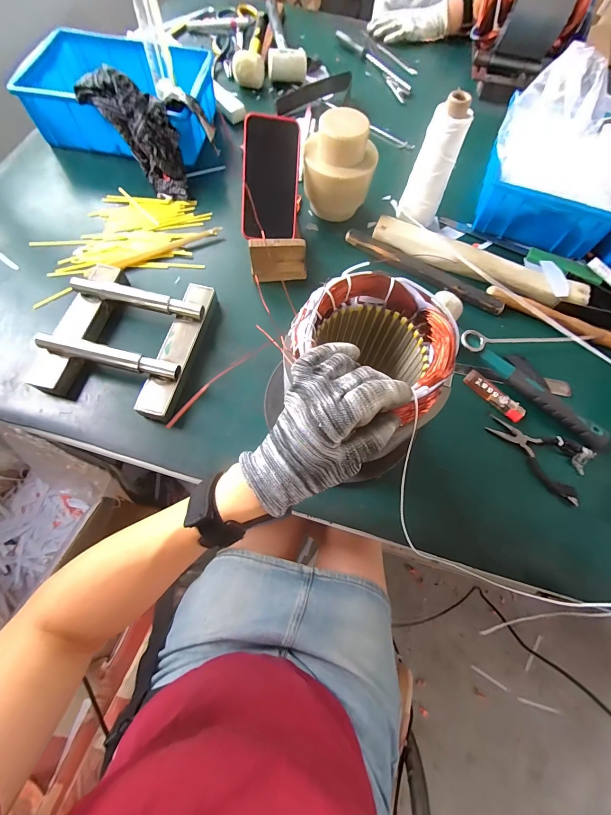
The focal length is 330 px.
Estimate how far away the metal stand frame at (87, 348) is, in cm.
43.8
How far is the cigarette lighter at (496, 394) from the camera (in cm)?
45.0
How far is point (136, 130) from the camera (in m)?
0.507
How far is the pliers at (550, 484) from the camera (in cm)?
42.6
